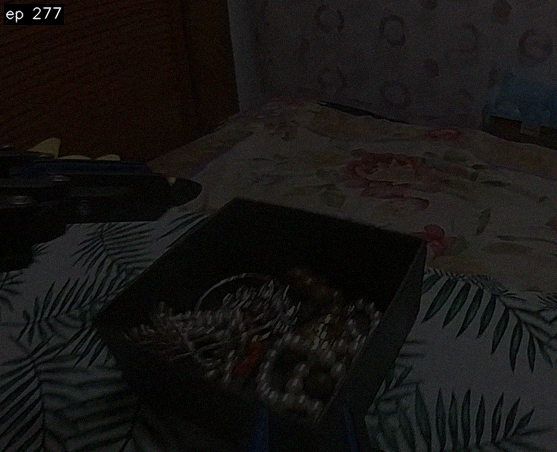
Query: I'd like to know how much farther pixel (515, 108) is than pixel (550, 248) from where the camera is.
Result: 89.7 cm.
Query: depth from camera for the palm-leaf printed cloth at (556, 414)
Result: 18.1 cm.
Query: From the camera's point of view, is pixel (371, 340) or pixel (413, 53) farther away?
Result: Pixel (413, 53).
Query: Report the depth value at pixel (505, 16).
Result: 156.6 cm.
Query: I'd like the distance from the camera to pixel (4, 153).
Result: 16.2 cm.
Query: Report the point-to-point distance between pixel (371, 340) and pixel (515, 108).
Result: 186.6 cm.
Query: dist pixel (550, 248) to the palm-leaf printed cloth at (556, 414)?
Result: 70.8 cm.
